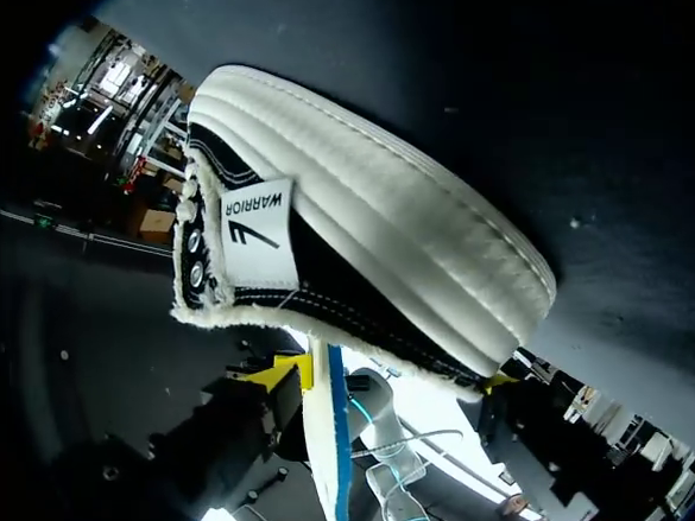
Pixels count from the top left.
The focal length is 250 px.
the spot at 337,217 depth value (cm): 7
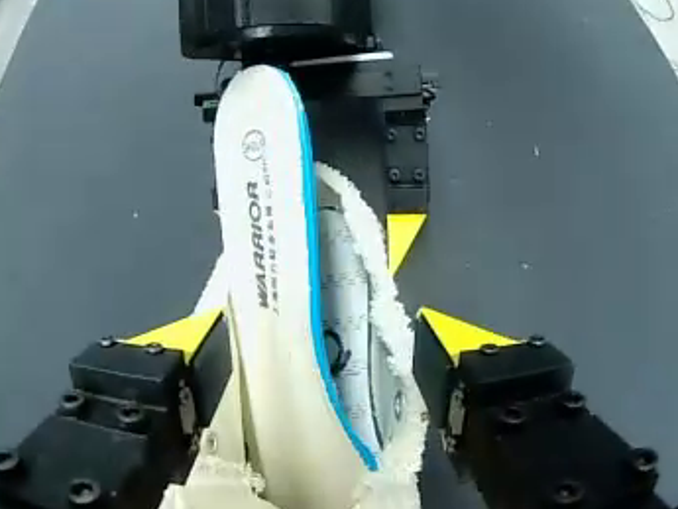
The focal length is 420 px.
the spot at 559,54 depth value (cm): 24
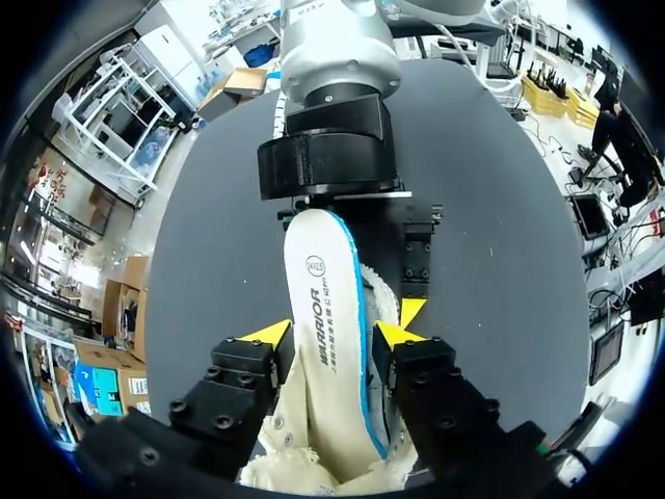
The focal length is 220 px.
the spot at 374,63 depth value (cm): 11
